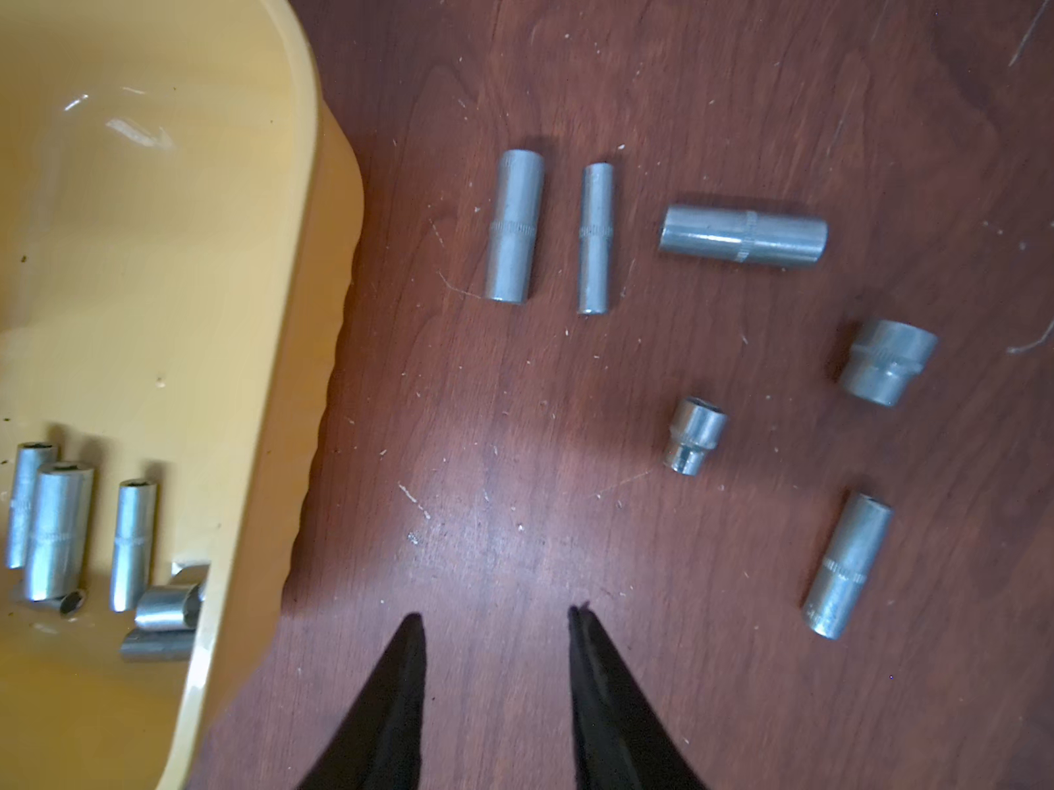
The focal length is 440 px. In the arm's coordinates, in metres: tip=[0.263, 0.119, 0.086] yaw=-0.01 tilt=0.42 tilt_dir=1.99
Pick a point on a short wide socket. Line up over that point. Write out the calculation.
Short wide socket: at (697, 423)
Spot straight below the gripper: (548, 513)
Offset right in the image ≈ 0.050 m
Offset up in the image ≈ 0.036 m
Image right, in the arm's axes = (cos(yaw), sin(yaw)) = (cos(-0.01), sin(-0.01)) = (1.000, -0.010)
Image up, in the arm's axes = (-sin(yaw), cos(yaw)) = (0.010, 1.000)
Move = offset right · image right + offset up · image up = 0.050 · (1.000, -0.010) + 0.036 · (0.010, 1.000) = (0.050, 0.035) m
Goal = tip + move = (0.263, 0.119) + (0.050, 0.035) = (0.313, 0.154) m
Distance to move = √(0.050² + 0.035²) = 0.061 m
Lined up to begin with (within 0.02 m)? 0.061 ≥ 0.02, so no
